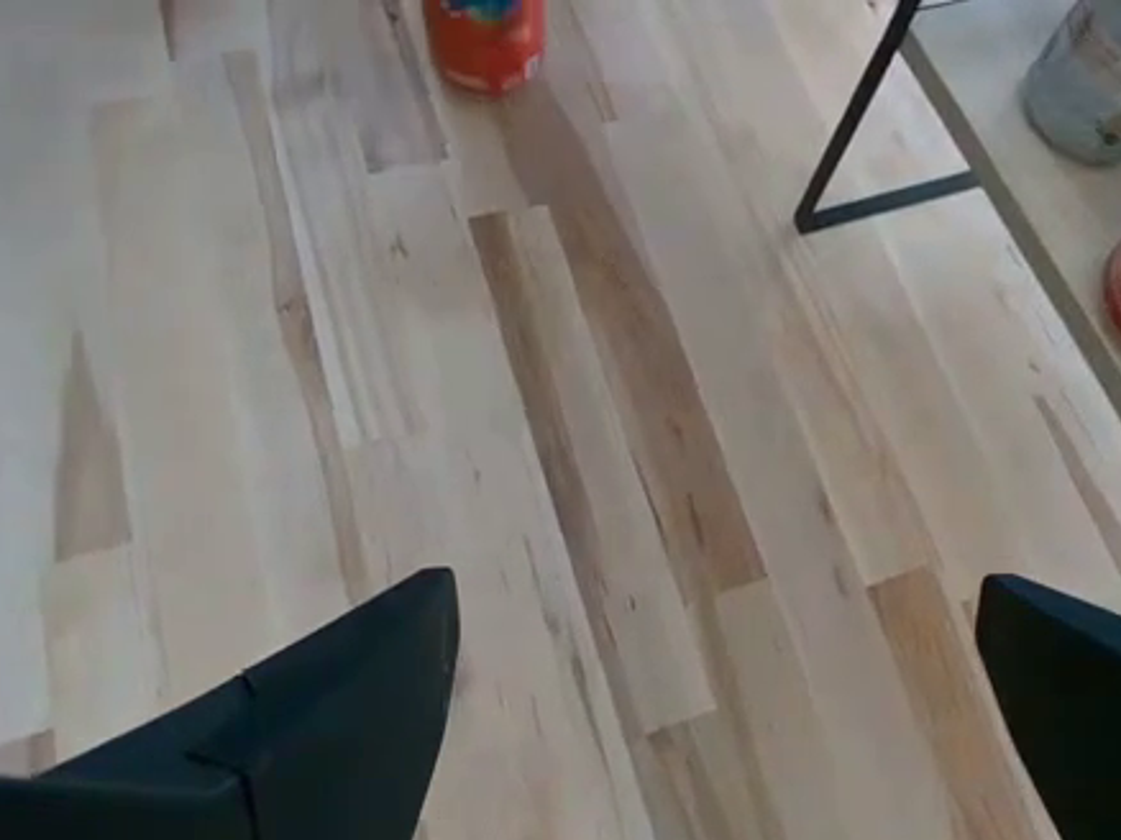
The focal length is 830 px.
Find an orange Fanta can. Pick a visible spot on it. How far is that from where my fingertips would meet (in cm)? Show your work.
Where the fingertips would meet: at (739, 602), depth ≈ 10.9 cm
Orange Fanta can: at (505, 60), depth ≈ 46.2 cm
Forward = object depth - fingertip depth = 46.2 - 10.9 = 35.3 cm
Right of the fingertips ≈ -9.6 cm
Down from the fingertips ≈ -24.3 cm
Straight-line distance = √(forward² + right² + down²) = √(35.3² + (-9.6)² + (-24.3)²) = 43.9 cm
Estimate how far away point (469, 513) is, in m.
0.391
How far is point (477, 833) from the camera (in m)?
0.344
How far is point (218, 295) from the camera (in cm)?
41.3
